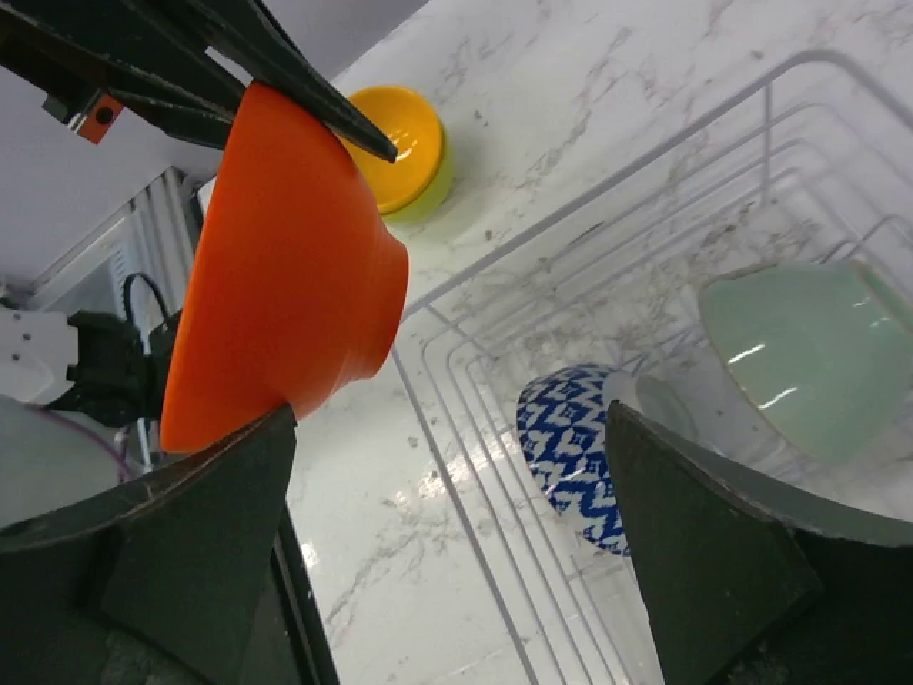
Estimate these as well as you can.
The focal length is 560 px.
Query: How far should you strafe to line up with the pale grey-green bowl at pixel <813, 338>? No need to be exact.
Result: Right by 17 centimeters
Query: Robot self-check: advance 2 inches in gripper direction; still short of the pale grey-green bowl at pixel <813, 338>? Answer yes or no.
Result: Yes
